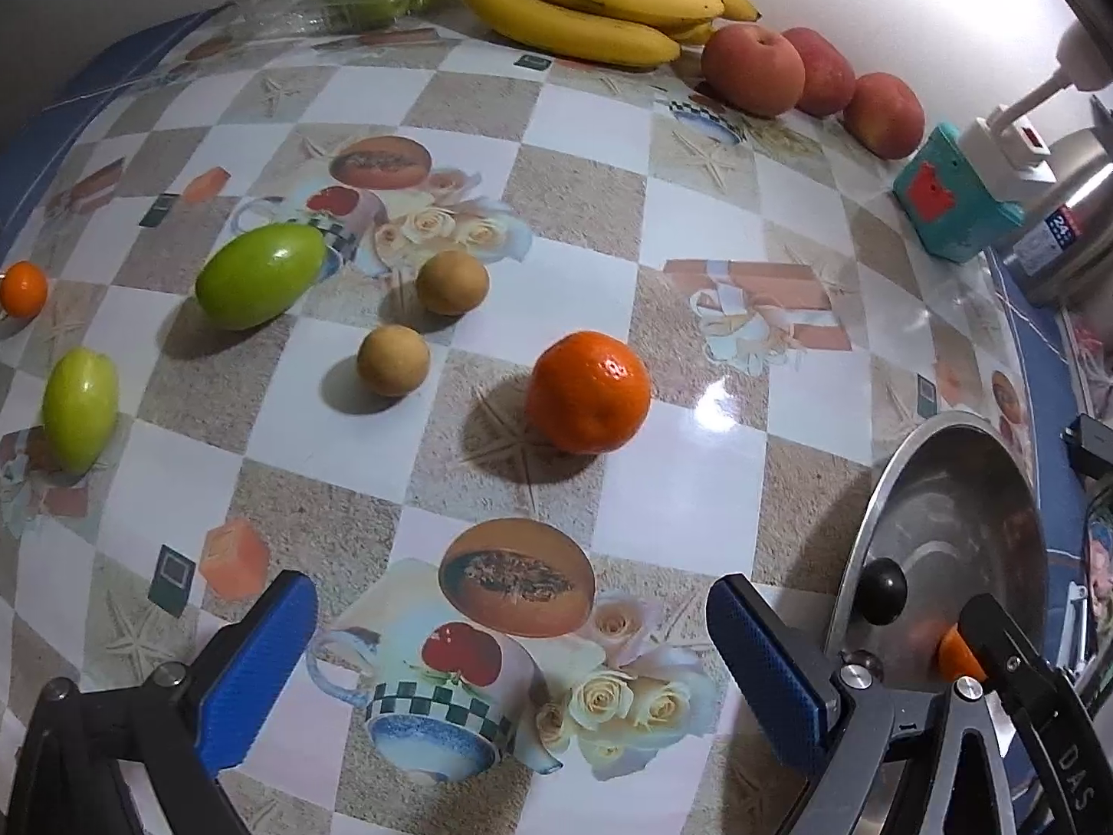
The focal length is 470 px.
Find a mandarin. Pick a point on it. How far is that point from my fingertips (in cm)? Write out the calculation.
Where the fingertips would meet: at (506, 559), depth ≈ 13.1 cm
Mandarin: at (591, 389), depth ≈ 13.8 cm
Ahead = object depth − fingertip depth = 13.8 − 13.1 = 0.7 cm
Right of the fingertips ≈ 2.5 cm
Down from the fingertips ≈ -4.9 cm
Straight-line distance = √(ahead² + right² + down²) = √(0.7² + 2.5² + (-4.9)²) = 5.5 cm
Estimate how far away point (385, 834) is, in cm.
12.4
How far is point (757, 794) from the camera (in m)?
0.133
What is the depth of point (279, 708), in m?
0.135
